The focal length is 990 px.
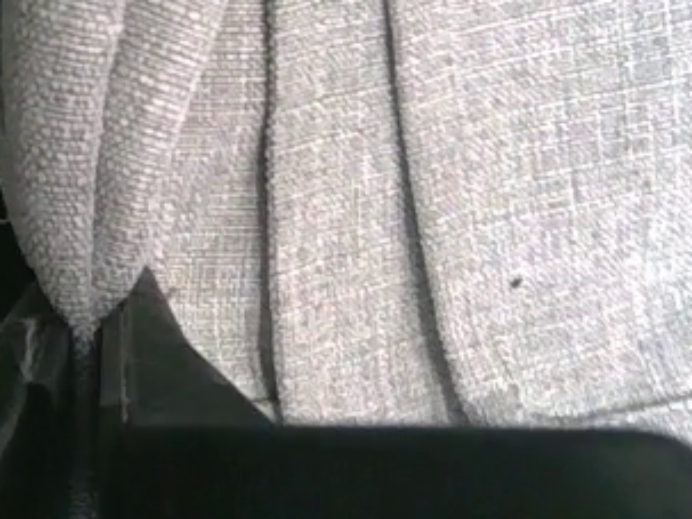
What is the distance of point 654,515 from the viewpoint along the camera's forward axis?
3.5 centimetres

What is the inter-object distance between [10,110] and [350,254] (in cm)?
6.3

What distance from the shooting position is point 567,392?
180 mm

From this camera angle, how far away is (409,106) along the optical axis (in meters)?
0.155

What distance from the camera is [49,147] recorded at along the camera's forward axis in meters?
0.115

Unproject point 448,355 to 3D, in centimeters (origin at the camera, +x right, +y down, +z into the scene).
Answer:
(1.6, 1.5, 17.1)

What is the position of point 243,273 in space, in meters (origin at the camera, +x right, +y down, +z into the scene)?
(-0.016, 0.002, 0.156)

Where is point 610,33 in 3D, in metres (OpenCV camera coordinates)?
(0.040, -0.036, 0.163)

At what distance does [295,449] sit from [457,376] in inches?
5.51

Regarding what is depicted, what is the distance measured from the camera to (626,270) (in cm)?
17.6

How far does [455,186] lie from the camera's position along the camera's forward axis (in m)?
0.162

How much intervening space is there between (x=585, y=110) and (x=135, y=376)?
0.097 meters

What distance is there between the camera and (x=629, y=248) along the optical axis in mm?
175

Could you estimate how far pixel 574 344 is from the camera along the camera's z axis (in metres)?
0.178

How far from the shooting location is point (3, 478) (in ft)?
0.226

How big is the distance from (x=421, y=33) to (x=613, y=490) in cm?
12.3

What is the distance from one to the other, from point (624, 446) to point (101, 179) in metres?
0.094
